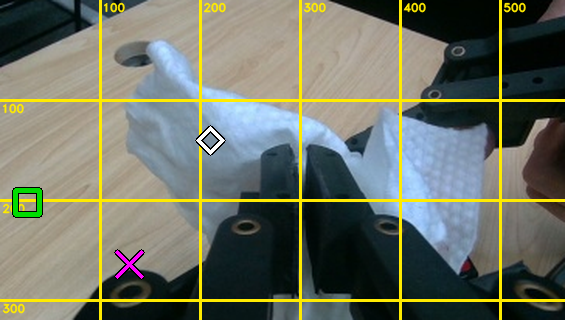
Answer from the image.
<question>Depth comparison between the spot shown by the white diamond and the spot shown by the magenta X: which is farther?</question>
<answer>the spot shown by the magenta X</answer>
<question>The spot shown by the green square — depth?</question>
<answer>23.3 cm</answer>
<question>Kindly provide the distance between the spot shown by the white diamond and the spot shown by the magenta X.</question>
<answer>14.1 cm</answer>
